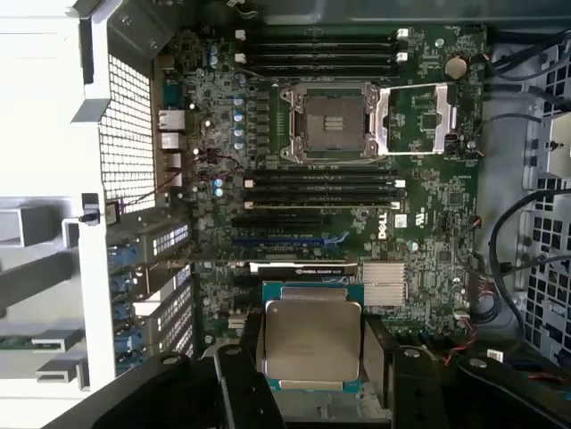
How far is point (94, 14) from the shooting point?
0.206 meters

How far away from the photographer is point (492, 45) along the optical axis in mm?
346

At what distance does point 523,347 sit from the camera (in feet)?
1.186

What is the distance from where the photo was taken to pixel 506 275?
0.348 meters

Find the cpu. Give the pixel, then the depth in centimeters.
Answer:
(313, 340), 15.9 centimeters

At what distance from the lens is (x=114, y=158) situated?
0.804 ft

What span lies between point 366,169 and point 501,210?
6.10 inches

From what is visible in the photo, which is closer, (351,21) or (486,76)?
(351,21)

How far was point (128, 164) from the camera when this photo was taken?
26.6cm

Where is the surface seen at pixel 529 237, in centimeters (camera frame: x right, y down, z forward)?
(25.4, 1.9, 36.4)

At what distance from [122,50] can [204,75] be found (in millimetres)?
97

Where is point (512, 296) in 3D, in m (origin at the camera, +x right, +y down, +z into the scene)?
(0.244, 0.084, 0.377)

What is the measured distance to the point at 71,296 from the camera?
387mm

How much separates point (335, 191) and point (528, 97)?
218 mm

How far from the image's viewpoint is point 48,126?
1.210 feet

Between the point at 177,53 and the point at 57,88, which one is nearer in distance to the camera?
the point at 177,53

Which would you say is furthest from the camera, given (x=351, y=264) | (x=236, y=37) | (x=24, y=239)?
(x=24, y=239)

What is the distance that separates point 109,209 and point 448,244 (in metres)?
0.310
